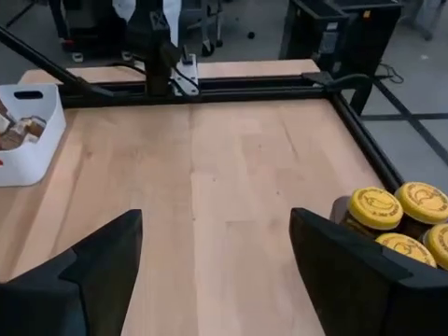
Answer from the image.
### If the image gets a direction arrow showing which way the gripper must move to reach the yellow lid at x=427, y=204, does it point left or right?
Right

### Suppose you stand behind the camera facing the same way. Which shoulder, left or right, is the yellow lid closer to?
Right

